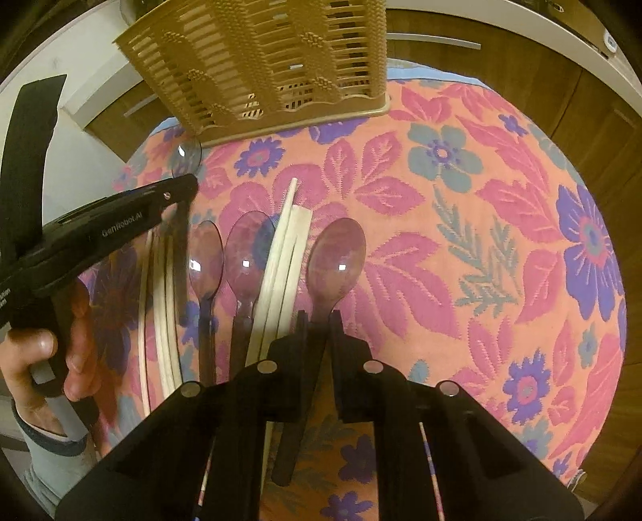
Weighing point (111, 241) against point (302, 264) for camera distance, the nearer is point (111, 241).
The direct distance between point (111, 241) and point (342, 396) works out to 11.3cm.
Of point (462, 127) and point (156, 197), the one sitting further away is point (462, 127).
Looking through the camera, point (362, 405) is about 6.9cm away.
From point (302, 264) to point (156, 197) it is 9.0cm.
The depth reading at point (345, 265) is 13.3cm.
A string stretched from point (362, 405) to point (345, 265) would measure 7.8cm.
